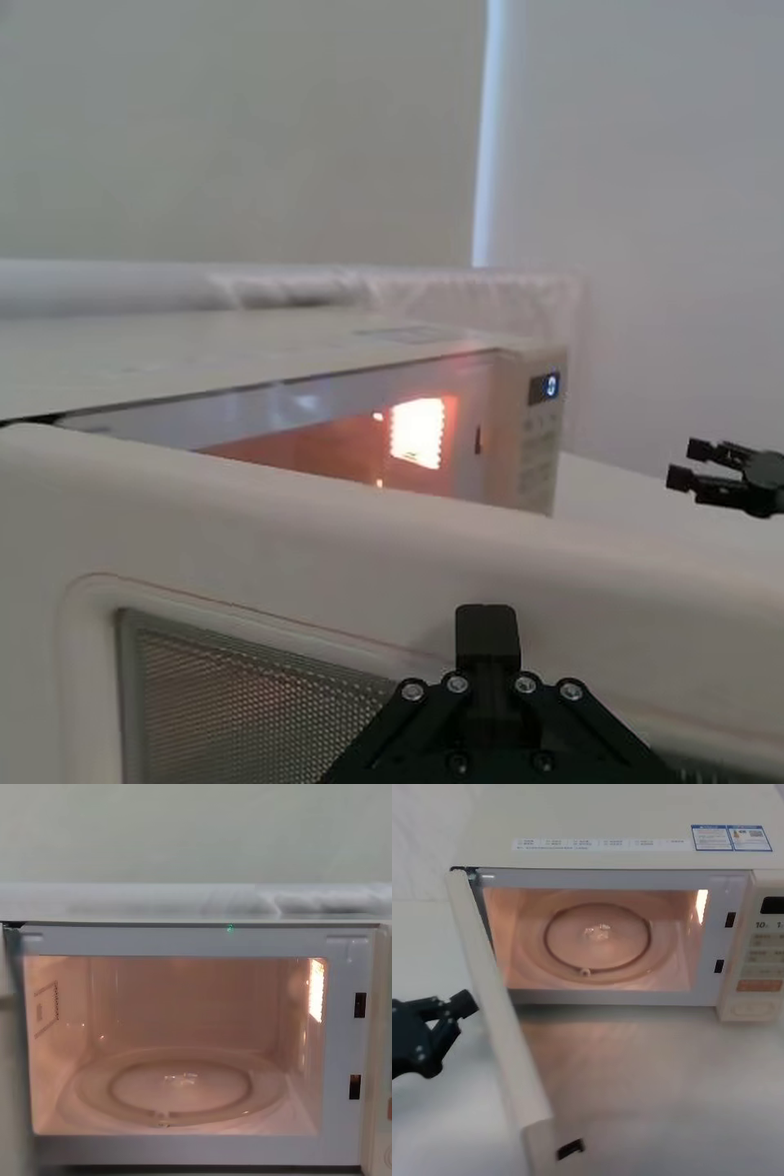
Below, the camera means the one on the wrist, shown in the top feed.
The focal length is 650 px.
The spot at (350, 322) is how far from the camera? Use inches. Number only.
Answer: 23.2
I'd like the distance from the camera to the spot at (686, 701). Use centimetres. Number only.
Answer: 17.0
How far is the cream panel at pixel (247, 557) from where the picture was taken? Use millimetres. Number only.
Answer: 201
